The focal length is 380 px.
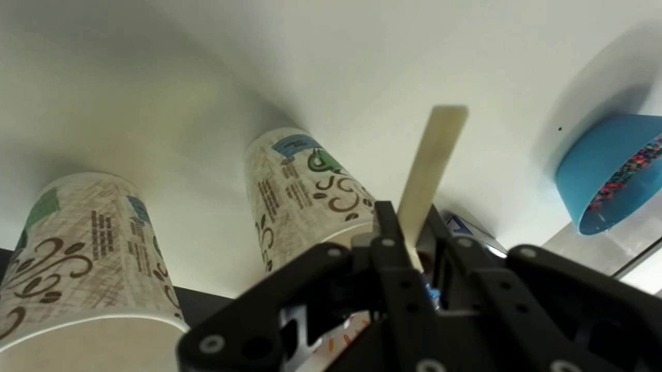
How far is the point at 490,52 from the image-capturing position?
0.301 meters

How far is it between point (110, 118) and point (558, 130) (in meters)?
0.434

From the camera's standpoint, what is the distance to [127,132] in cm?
21.7

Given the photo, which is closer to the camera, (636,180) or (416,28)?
(416,28)

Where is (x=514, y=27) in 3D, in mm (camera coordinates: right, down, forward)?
(141, -125, 295)

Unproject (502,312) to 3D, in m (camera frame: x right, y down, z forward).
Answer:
(0.039, 0.029, 0.087)

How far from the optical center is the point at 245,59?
22.0 cm

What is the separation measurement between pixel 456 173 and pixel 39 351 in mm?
353

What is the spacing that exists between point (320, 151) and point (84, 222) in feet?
0.450

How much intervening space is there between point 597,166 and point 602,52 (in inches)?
4.93

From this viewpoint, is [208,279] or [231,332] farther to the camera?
[208,279]

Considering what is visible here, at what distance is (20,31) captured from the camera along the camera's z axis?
16.9 centimetres

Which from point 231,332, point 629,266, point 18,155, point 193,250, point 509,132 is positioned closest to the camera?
point 231,332

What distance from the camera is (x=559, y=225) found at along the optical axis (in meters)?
0.616

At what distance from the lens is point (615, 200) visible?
522 millimetres

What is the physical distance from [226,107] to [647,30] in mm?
419

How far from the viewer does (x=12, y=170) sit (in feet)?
0.666

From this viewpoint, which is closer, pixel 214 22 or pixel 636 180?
pixel 214 22

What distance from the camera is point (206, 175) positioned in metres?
0.258

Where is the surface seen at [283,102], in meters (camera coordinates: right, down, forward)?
(-0.033, -0.056, 0.248)

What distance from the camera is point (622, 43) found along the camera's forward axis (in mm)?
372

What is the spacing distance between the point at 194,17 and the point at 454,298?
0.181 m

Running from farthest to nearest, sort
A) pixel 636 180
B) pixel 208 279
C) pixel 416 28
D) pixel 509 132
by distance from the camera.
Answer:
pixel 636 180, pixel 509 132, pixel 208 279, pixel 416 28
